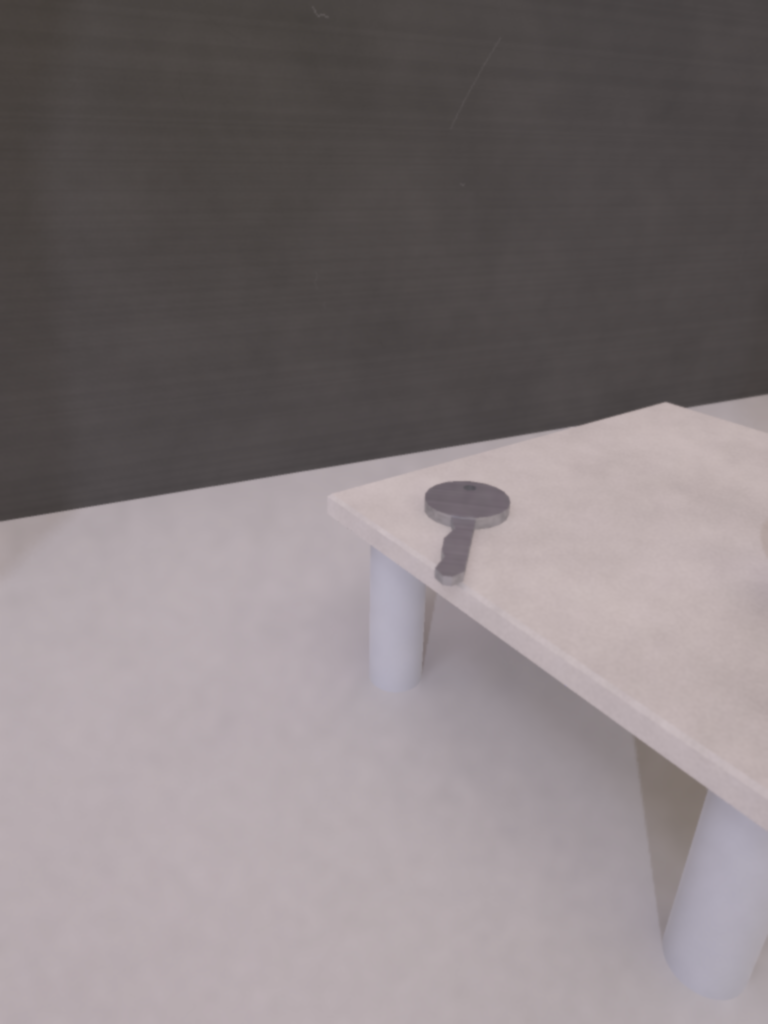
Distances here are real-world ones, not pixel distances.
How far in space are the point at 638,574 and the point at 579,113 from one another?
1.029 ft

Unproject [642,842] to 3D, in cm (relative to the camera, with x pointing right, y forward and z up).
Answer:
(6.9, 19.0, -8.8)

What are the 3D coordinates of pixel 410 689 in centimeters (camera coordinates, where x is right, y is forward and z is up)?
(0.9, 24.2, -6.0)

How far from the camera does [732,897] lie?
141 mm

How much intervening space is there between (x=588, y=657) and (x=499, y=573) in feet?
0.118

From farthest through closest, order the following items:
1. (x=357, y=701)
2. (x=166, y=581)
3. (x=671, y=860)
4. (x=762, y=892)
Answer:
(x=166, y=581), (x=357, y=701), (x=671, y=860), (x=762, y=892)

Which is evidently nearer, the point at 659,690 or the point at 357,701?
the point at 659,690

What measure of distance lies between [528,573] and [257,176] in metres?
0.247

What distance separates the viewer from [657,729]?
13.5 cm

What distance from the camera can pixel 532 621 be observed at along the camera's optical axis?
0.161m

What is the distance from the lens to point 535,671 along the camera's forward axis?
0.826ft

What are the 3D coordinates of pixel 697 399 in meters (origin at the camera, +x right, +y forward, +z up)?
(0.229, 0.521, 0.082)

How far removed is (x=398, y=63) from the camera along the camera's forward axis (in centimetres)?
33.7

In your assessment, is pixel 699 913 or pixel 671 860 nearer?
pixel 699 913

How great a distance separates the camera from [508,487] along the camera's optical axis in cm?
22.6

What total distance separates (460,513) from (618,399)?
328 millimetres

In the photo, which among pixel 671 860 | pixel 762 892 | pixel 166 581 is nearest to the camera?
pixel 762 892

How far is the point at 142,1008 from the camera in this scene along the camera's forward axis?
0.495ft

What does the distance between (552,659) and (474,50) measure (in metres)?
0.323

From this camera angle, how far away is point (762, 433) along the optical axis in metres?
0.275

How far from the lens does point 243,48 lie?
0.307m

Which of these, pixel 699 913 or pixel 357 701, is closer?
pixel 699 913

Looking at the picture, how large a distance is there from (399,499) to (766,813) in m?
0.126
